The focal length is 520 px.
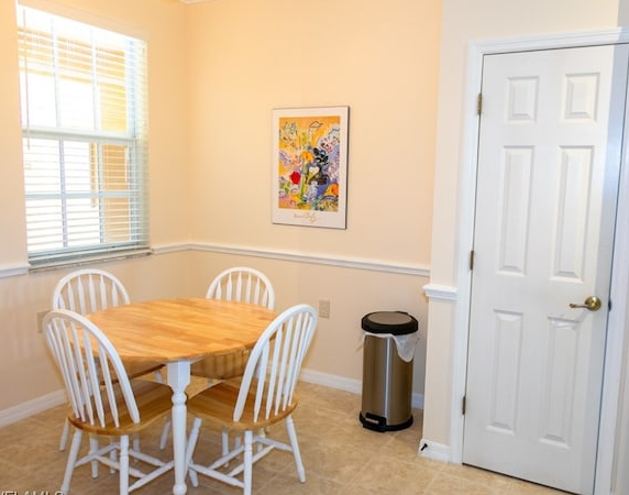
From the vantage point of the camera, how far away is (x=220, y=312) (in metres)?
2.82

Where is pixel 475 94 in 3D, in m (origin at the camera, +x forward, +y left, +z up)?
(2.51, -0.79, 0.75)

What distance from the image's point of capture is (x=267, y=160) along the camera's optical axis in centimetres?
386

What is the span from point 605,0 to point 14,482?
349cm

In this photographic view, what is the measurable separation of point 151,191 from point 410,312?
2.13 metres

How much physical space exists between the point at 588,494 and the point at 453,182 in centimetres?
163

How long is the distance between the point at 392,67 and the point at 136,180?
80.2 inches

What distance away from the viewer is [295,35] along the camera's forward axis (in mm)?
3627

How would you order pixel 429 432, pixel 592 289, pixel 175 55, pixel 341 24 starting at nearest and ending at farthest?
1. pixel 592 289
2. pixel 429 432
3. pixel 341 24
4. pixel 175 55

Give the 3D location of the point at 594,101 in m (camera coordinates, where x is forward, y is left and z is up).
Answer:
(2.28, -1.26, 0.65)

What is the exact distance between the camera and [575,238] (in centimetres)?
238

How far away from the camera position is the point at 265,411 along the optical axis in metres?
2.30

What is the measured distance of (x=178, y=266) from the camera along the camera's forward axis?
167 inches

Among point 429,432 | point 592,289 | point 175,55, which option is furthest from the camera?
point 175,55

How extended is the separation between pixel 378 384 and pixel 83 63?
2.79 m

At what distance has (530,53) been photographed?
238cm

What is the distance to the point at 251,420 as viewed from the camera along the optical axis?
7.37 feet

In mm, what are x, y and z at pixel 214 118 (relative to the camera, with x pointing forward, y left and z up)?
(4080, 782, 1017)

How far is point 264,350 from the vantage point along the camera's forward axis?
84.7 inches

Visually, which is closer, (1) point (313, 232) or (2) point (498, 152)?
(2) point (498, 152)

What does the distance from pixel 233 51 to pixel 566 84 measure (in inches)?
97.9

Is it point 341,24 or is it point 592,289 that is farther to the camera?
point 341,24

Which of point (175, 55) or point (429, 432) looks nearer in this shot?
point (429, 432)
